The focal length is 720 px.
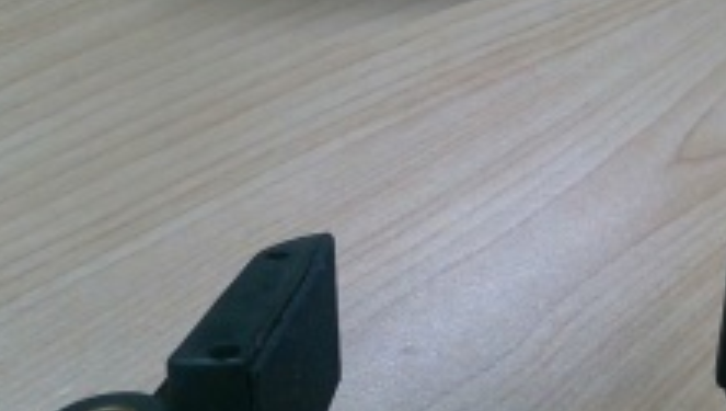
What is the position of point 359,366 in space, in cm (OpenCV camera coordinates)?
(0.0, 3.0, 13.2)

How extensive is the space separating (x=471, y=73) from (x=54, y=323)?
0.112 meters

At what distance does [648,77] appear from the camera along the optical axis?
0.185 metres

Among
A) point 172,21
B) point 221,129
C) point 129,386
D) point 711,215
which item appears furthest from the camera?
point 172,21

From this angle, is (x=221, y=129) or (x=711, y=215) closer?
(x=711, y=215)

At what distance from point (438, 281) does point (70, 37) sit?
0.118 meters

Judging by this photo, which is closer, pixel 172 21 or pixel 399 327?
pixel 399 327

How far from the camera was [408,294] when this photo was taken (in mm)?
142

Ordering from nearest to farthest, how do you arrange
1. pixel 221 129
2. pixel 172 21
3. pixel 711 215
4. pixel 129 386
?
pixel 129 386, pixel 711 215, pixel 221 129, pixel 172 21

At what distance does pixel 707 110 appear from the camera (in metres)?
0.177

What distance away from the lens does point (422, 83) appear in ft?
0.603

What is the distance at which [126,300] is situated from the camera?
0.143 meters

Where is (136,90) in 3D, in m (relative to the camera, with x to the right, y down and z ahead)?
(-0.053, -0.027, 0.183)

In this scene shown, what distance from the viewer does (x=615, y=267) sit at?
0.474 feet

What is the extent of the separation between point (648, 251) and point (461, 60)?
0.073 meters

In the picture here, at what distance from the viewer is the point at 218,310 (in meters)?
0.079

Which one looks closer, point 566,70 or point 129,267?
point 129,267

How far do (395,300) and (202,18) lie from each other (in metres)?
0.104

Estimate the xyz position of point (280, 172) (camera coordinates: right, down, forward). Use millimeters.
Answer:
(-18, -7, 164)

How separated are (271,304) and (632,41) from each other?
15.5 cm

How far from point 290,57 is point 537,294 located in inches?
3.62

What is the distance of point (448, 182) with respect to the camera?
16.1 cm

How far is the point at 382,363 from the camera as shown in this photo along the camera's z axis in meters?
0.132
